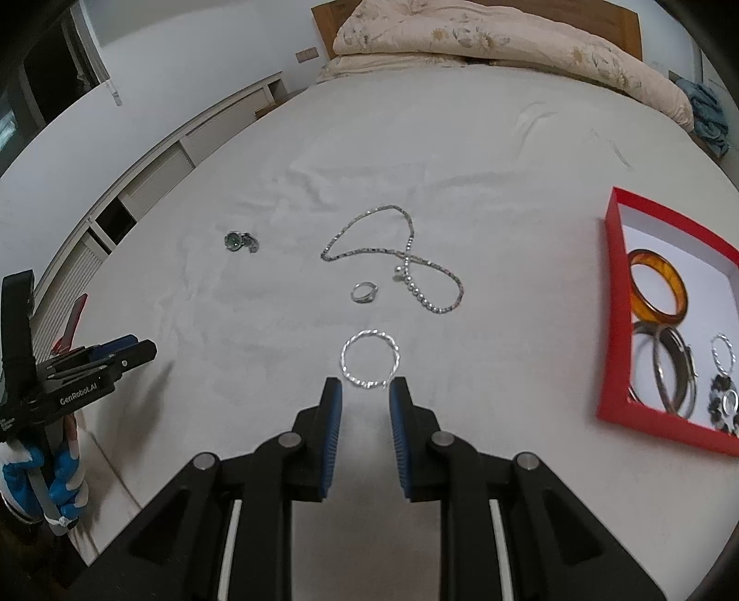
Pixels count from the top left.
**Which is the far one, the point at (339, 475) or the point at (121, 332)? Answer in a sentence.**
My answer is the point at (121, 332).

**Let me know whether the point at (315, 70) is farther from the camera than 1000 millimetres.**
yes

**So which is further, the point at (187, 119) or the point at (201, 379)? Tell me briefly.**
Probably the point at (187, 119).

**distance the point at (339, 475) and the point at (272, 401)
Tell me briefly.**
About 69 millimetres.

**The point at (121, 332) is how far from the point at (315, 70)? Tell me briefly.**
Roughly 1932 millimetres.

**How far back from the lens is the point at (272, 401)? Tell me briefly.**
Estimated at 180 millimetres.

**what is distance of the point at (354, 346) to the camera
Tell me briefly.**
About 189 millimetres from the camera.

